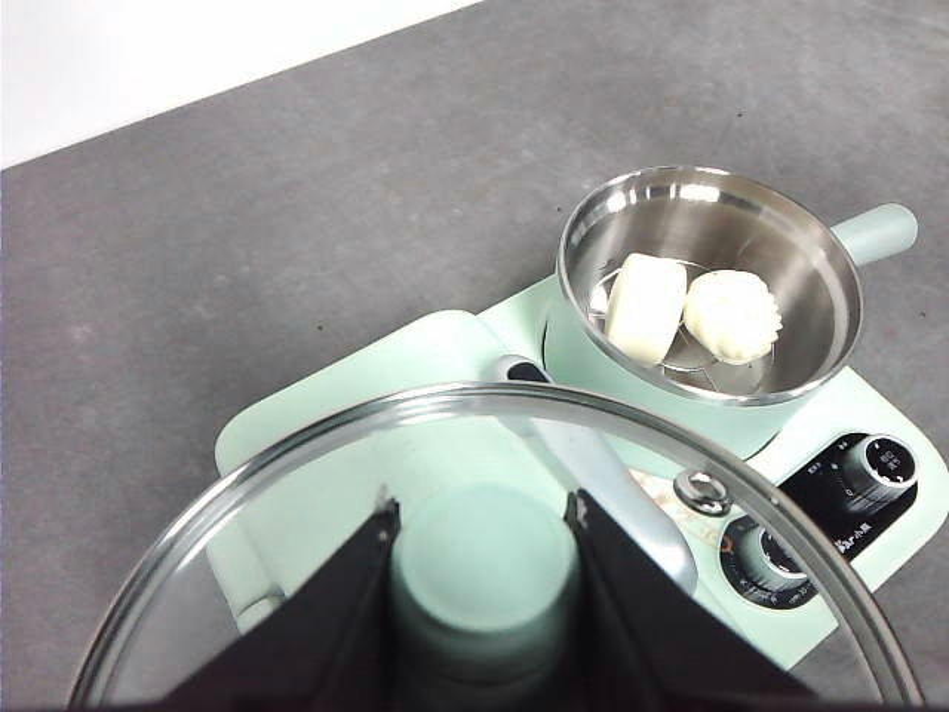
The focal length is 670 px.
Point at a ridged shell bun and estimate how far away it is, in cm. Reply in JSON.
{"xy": [731, 315], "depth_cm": 36.4}
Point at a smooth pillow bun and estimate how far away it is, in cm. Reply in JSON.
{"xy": [644, 306], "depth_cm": 36.5}
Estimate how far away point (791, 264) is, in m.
0.385
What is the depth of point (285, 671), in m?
0.077
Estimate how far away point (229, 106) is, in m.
0.623
